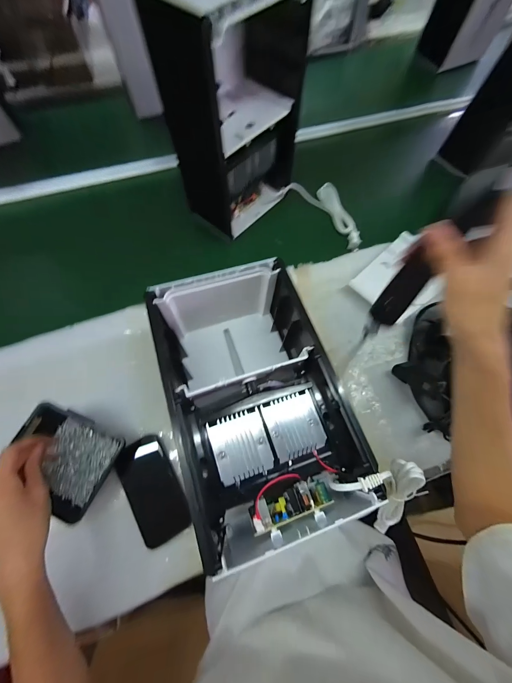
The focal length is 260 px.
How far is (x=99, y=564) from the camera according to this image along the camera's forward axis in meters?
0.367

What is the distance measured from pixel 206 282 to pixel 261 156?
1.131 ft

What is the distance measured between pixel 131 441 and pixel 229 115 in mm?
588

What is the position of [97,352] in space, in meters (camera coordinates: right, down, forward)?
(-0.293, 0.021, 0.487)

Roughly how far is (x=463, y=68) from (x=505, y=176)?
128.1 cm

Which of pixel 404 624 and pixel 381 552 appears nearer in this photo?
pixel 404 624

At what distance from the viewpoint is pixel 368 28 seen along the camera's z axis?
968mm

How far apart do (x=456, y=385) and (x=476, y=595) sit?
0.218m

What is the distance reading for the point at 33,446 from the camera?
1.191ft

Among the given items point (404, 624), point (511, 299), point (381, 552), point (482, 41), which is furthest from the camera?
point (482, 41)

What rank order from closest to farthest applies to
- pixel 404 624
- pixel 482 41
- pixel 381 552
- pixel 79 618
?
pixel 404 624 → pixel 79 618 → pixel 381 552 → pixel 482 41

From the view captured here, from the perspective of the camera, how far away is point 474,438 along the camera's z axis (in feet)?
1.020

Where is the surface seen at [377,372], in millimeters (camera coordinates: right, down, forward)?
(221, 56, 479)

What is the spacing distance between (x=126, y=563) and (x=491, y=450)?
0.506 meters

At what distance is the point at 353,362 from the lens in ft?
1.624

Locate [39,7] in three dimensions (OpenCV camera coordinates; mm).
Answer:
(-641, -986, 776)

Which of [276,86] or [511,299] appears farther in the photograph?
[511,299]

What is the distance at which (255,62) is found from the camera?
47.4 cm

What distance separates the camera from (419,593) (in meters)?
0.444

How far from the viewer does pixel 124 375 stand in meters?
0.479

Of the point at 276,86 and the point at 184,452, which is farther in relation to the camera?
the point at 276,86

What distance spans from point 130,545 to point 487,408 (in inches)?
19.99

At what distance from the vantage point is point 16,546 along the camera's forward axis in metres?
0.290
